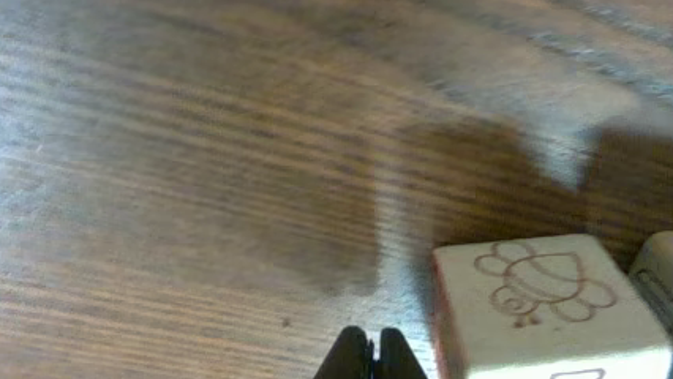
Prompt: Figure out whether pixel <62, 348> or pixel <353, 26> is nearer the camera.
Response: pixel <353, 26>

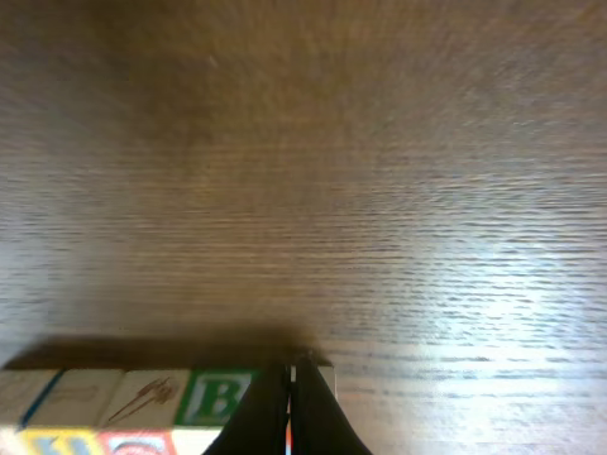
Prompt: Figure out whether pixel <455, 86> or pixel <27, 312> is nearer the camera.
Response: pixel <455, 86>

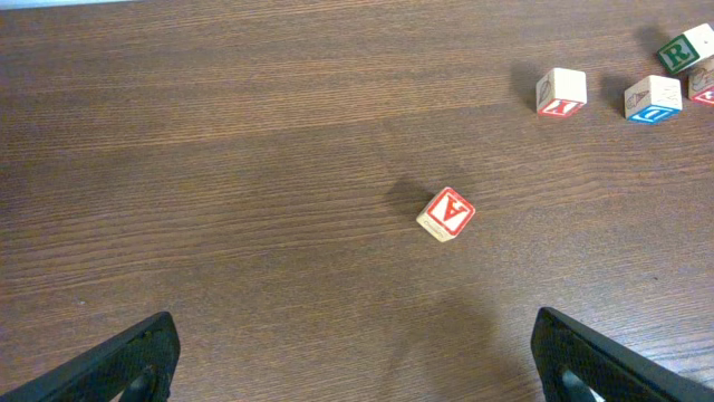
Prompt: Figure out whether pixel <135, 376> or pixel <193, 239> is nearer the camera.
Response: pixel <135, 376>

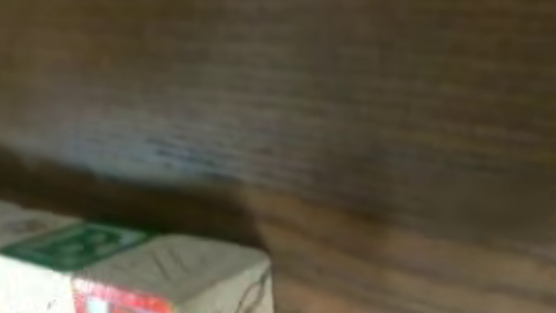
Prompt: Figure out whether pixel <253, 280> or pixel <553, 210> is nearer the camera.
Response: pixel <553, 210>

